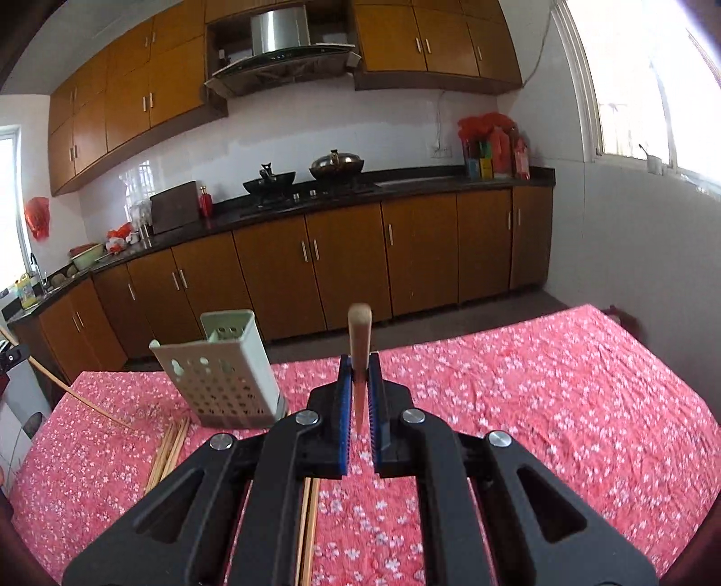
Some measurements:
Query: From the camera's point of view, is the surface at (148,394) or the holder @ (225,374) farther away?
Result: The surface at (148,394).
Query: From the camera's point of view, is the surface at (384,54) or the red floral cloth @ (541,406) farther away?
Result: The surface at (384,54).
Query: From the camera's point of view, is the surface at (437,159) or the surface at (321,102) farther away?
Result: The surface at (437,159).
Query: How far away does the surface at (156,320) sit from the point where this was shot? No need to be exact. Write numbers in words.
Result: Four feet.
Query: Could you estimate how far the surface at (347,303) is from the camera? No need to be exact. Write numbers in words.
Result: Five feet.
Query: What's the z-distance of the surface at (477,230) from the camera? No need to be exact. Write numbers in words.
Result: Five feet.
